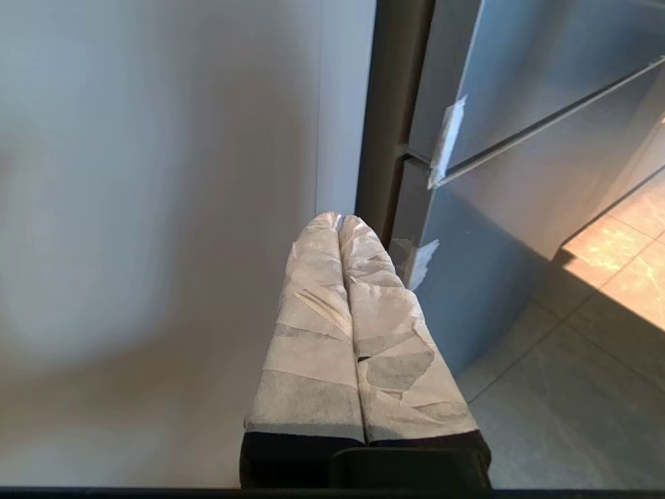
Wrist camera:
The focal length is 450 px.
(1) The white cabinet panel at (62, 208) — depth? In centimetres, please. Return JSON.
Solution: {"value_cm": 32.6}
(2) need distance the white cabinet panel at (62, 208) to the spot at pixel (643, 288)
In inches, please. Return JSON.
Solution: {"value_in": 65.5}
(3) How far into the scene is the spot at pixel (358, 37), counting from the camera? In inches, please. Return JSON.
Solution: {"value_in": 16.7}
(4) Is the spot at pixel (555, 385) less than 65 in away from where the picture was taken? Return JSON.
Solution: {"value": true}
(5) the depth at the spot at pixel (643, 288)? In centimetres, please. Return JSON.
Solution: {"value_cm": 149.4}
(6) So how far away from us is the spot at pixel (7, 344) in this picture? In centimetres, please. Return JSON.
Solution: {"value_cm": 36.2}
